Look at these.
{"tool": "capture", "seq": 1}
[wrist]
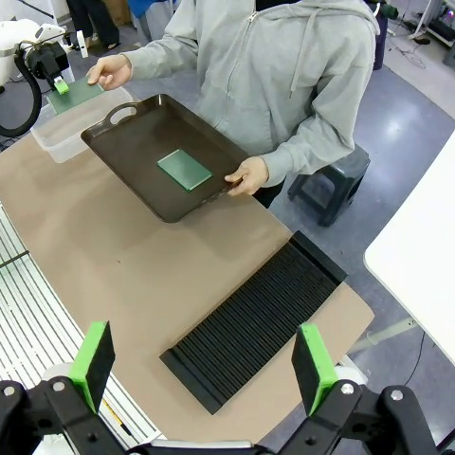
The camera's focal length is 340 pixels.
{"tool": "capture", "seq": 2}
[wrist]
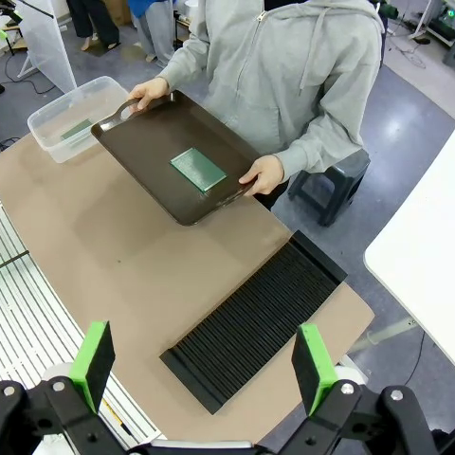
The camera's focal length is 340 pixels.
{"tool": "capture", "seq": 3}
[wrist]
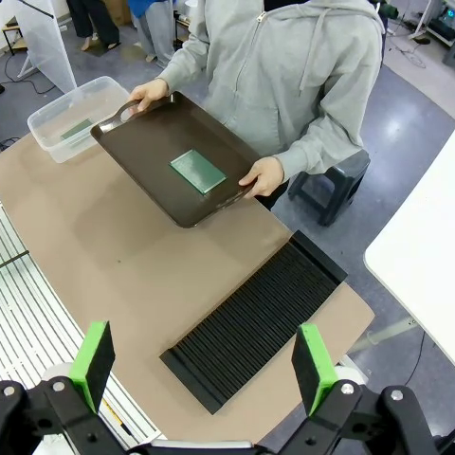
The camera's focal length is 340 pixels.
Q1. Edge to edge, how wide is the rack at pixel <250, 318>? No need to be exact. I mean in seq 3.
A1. approximately 18 cm

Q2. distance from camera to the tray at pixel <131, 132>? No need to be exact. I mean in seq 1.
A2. approximately 87 cm

